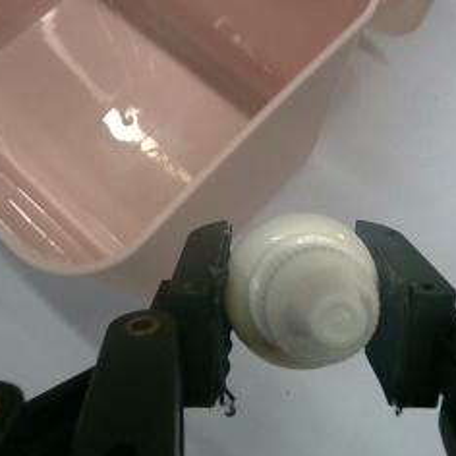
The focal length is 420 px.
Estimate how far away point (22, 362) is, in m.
0.23
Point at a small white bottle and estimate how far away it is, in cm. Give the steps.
Location: (300, 296)
Endpoints: (301, 215), (301, 368)
Apparent span = 368 - 215 = 153 px
Physical span ≈ 3.0 cm
Distance = focal length × physical span / apparent span = 420 × 3.0 / 153 = 8.2 cm
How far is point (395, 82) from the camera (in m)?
0.28
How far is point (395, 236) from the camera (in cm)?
9.6
